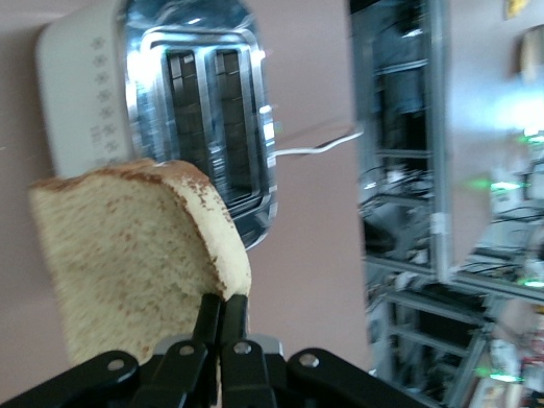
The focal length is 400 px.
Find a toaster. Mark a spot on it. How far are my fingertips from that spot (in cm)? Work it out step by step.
Where the fingertips would meet: at (224, 315), depth ≈ 16.4 cm
Toaster: at (149, 72), depth ≈ 30.2 cm
Forward = object depth - fingertip depth = 30.2 - 16.4 = 13.8 cm
Right of the fingertips ≈ -6.5 cm
Down from the fingertips ≈ -13.2 cm
Total distance = sqrt(forward^2 + right^2 + down^2) = sqrt(13.8^2 + (-6.5)^2 + (-13.2)^2) = 20.2 cm
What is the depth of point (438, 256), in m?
1.50
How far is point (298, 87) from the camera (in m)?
0.73
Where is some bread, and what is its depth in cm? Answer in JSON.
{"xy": [140, 239], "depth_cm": 17.6}
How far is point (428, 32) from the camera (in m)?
1.31
